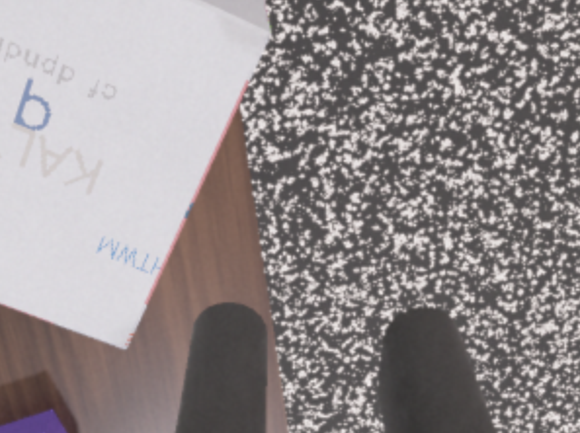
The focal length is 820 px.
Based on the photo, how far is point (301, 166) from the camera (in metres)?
0.249

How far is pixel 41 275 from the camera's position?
0.162 metres

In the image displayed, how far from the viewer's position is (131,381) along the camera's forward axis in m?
0.278

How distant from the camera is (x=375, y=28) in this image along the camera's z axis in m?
0.234

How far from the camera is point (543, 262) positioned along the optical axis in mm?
267

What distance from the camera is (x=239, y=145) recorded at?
24.6cm
